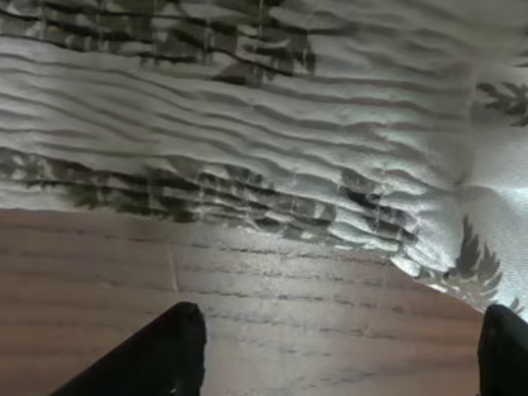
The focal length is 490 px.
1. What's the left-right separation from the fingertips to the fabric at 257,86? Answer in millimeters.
15 mm to the left
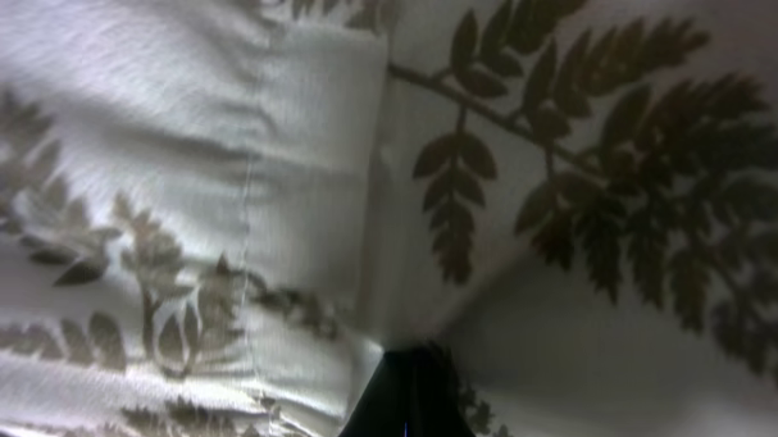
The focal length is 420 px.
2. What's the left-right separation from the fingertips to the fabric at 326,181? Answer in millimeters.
14 mm to the left
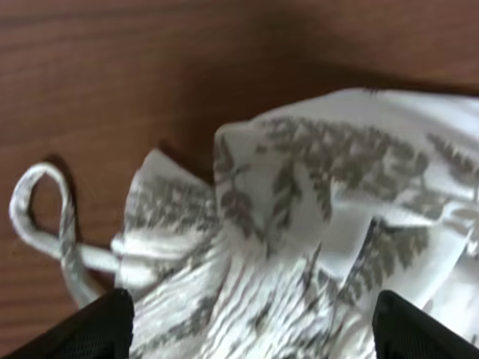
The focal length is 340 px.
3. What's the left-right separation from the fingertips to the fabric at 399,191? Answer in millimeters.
66 mm to the right
